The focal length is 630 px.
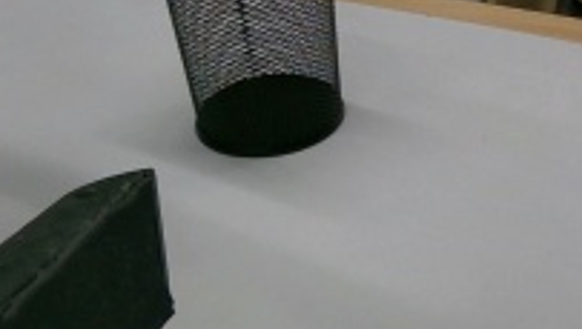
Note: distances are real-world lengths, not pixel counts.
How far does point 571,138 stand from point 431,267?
0.119m

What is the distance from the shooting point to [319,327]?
0.742ft

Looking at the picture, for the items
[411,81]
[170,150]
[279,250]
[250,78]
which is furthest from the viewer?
[411,81]

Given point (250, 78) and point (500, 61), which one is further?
point (500, 61)

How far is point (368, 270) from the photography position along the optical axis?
0.246 m

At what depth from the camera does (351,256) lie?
0.836ft

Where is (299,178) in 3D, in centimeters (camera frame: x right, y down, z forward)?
(0.5, 0.7, 30.5)

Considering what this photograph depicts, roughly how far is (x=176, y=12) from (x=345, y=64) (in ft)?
0.449

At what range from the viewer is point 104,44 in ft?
1.571

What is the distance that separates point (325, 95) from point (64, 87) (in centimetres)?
18.9

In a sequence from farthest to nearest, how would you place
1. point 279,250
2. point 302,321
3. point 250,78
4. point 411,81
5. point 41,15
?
point 41,15
point 411,81
point 250,78
point 279,250
point 302,321

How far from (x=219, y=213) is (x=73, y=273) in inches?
8.59

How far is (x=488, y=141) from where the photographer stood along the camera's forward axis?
0.310 meters

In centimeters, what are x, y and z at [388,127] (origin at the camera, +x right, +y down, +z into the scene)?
(5.4, -2.0, 33.5)

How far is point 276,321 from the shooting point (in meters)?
0.231

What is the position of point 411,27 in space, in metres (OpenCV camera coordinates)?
(0.088, -0.101, 0.446)

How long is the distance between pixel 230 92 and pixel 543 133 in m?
0.160

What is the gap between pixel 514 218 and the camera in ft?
0.849

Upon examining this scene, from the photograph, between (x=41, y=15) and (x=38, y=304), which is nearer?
(x=38, y=304)

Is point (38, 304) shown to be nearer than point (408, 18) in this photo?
Yes

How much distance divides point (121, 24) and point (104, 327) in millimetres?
462

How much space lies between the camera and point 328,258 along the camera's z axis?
255 millimetres

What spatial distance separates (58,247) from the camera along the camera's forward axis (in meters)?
0.073
